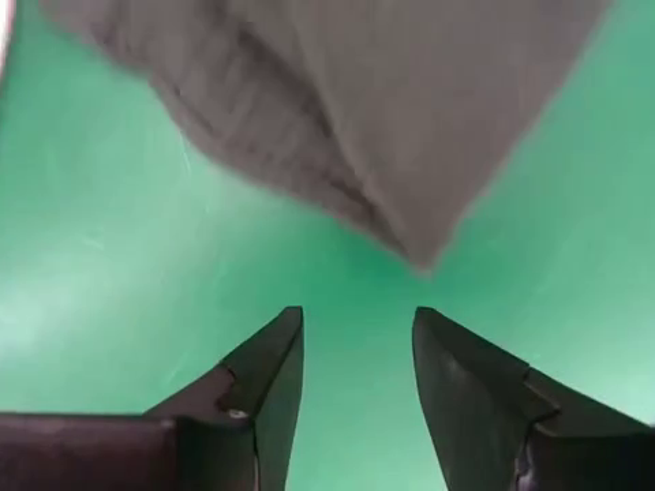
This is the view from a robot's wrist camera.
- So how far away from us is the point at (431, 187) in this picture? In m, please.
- 0.144 m
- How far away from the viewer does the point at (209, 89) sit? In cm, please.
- 14.0 cm
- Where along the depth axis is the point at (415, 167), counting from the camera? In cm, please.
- 14.3 cm
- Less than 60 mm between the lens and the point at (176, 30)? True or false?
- false
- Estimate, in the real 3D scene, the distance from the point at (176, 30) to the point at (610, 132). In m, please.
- 0.139 m
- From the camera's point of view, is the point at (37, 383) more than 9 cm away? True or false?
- true
